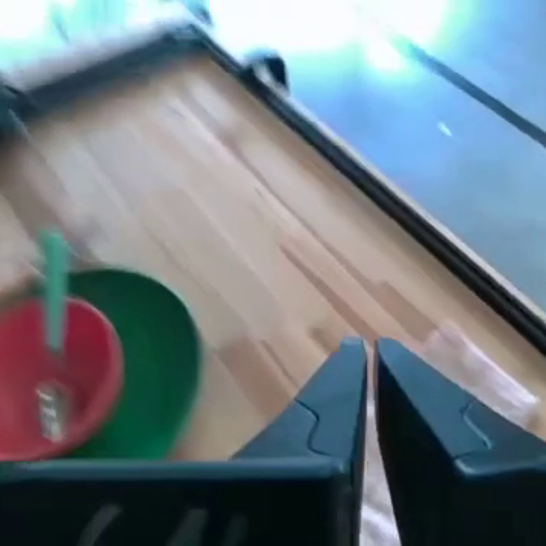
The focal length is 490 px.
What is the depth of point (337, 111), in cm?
209.5
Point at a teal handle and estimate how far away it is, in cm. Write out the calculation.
Location: (53, 241)
Endpoints: (54, 231), (54, 352)
Apparent size = 352 - 231 = 121 px
Real size ≈ 11.4 cm
Depth = focal length · real size / apparent size = 490 · 11.4 / 121 = 46.2 cm
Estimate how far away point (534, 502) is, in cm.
4.1
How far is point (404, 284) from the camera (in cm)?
58.2
